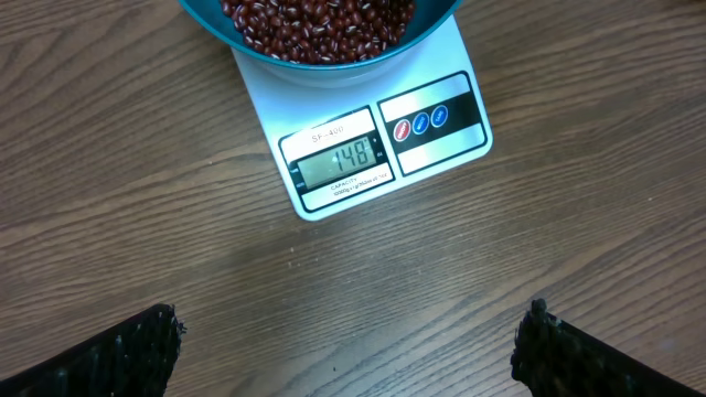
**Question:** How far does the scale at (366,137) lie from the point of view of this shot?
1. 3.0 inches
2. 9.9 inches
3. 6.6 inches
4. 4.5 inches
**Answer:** 2

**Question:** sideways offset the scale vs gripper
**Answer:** 0.4 inches to the right.

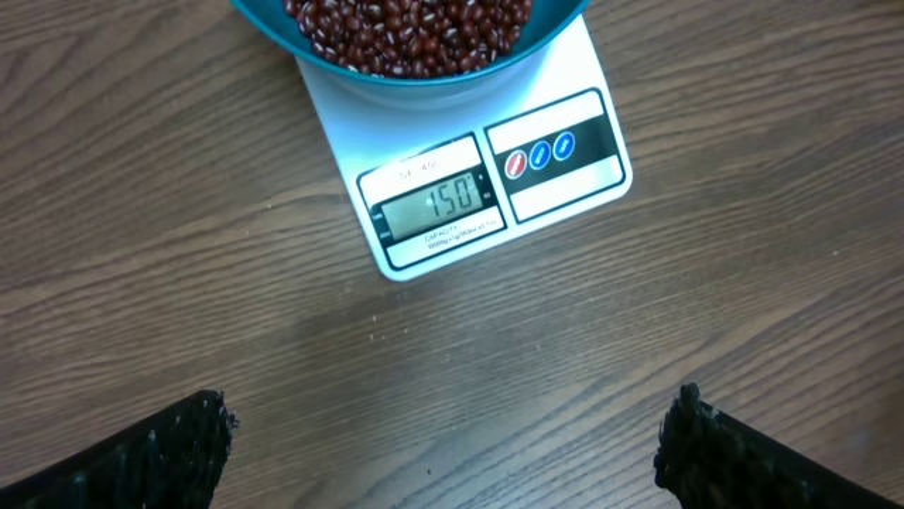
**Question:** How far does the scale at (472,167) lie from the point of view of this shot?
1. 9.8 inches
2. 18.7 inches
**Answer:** 1

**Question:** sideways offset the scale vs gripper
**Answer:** 0.4 inches to the right.

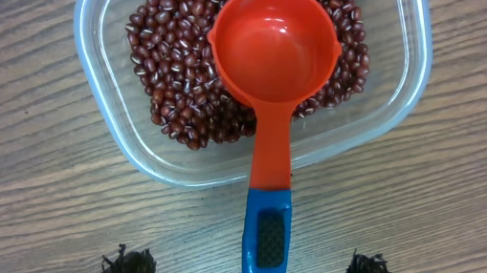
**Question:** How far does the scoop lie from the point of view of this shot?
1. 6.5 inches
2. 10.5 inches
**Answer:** 1

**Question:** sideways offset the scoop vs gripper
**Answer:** 0.5 inches to the right.

